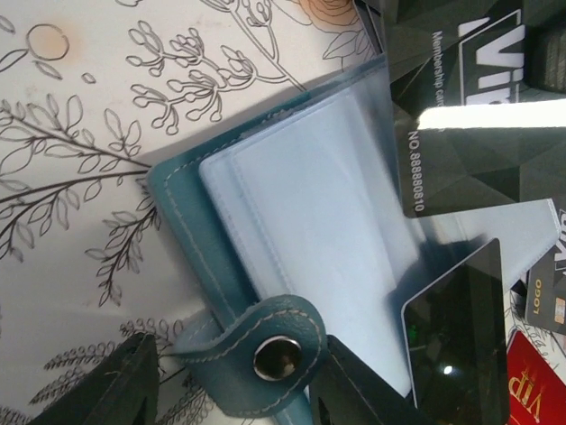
Please estimate how far the black VIP card at (495, 135) lies ahead of the gripper tips along its pointing axis. Measure in centimetres.

about 4.4 cm

Alignment to the red card at (548, 411), two components please: lateral and vertical. Measure in centimetres.

right: 14.4 cm; down: 8.4 cm

Move the end effector until it points at the black VIP card at (495, 135) — how far in each direction, sideways and vertical (centimetres)?

right: 7.7 cm; up: 4.4 cm

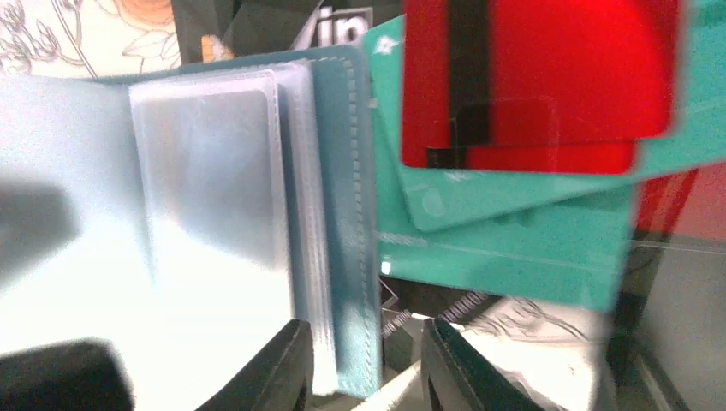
Please estimate how far the red card at (548, 87) lies ahead of the gripper tips along its pointing axis. Measure in centimetres.

about 1.6 cm

Alignment to the red card at (548, 87), two components please: lateral and vertical. Measure in centimetres.

right: 3.9 cm; up: 6.1 cm

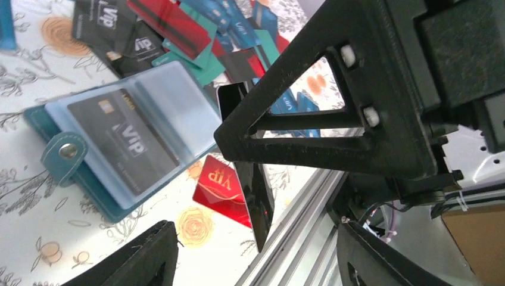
Please estimate how far the teal card at (200, 61) lies ahead of the gripper tips along its pointing axis. Measure in centimetres.

about 24.9 cm

Alignment to the teal card at (200, 61), two components please: lateral and vertical. Measure in centimetres.

left: 6.9 cm; up: 2.9 cm

